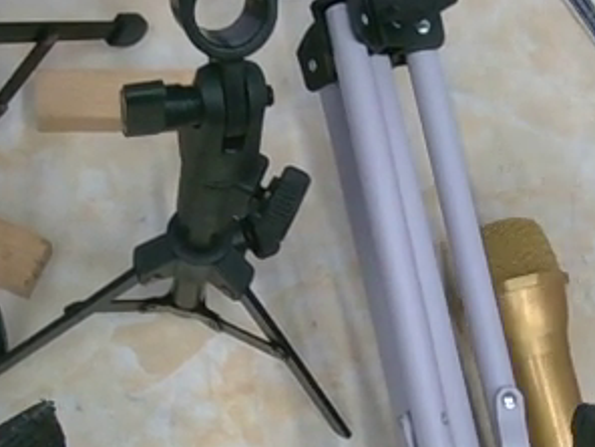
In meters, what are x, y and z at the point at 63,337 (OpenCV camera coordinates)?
(-0.101, 0.050, 0.375)

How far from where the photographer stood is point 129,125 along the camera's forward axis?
0.665ft

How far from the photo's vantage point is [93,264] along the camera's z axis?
0.388 meters

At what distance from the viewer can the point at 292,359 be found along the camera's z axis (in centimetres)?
34.1

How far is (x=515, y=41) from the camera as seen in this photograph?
471 mm

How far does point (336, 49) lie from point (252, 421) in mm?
160

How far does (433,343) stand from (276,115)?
157 millimetres

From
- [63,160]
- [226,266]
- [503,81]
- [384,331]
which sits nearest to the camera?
[226,266]

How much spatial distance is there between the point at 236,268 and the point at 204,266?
1.2 centimetres

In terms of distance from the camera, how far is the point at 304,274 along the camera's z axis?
1.322 ft

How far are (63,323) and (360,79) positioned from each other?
14.6cm

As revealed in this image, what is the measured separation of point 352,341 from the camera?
39.6cm

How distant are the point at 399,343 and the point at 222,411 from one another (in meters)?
0.095

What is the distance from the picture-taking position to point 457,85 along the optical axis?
455mm

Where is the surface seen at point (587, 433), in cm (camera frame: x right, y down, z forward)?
(4.6, 3.4, 13.5)

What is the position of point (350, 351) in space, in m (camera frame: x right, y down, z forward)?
(0.024, 0.059, 0.394)

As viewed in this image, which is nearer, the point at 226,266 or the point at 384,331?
the point at 226,266

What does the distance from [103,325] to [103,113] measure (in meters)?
0.098

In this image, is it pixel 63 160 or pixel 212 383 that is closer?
pixel 212 383

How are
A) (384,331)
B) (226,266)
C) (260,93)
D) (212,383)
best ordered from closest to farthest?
1. (260,93)
2. (226,266)
3. (384,331)
4. (212,383)

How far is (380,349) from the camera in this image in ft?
1.174

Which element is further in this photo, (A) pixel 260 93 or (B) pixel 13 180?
(B) pixel 13 180

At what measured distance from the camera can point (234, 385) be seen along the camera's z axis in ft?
1.243
